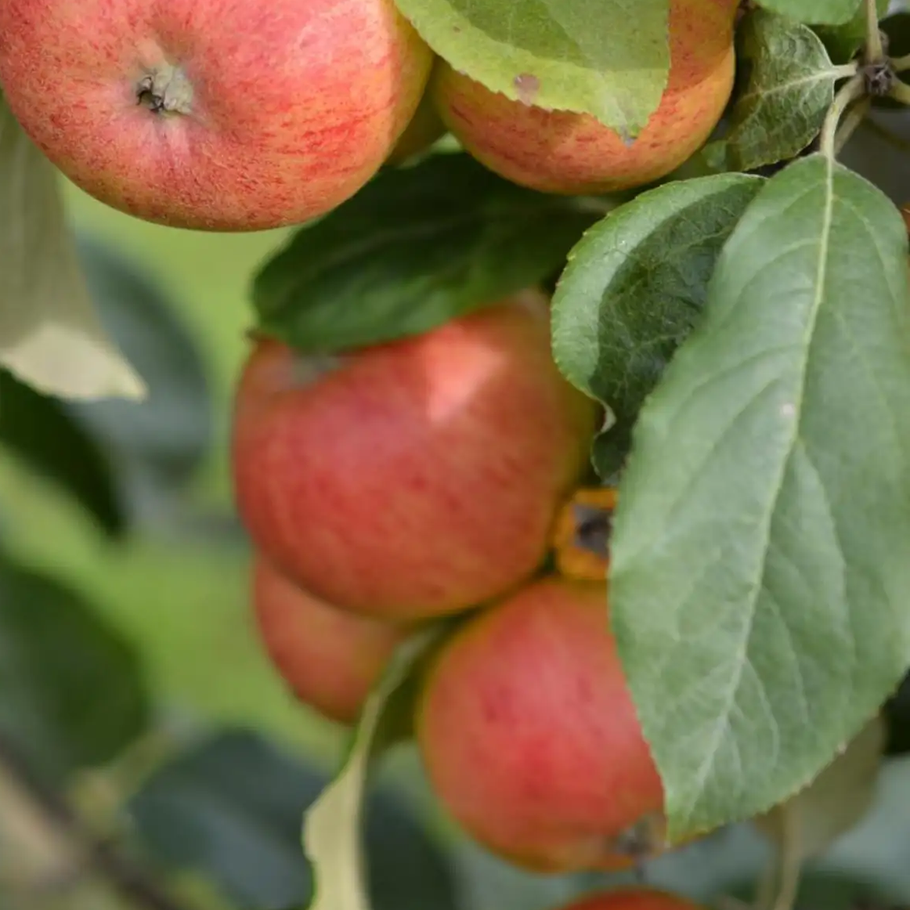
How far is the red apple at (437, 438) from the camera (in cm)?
92.3
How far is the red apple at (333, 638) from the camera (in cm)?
96.8
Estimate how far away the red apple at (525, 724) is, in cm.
92.6
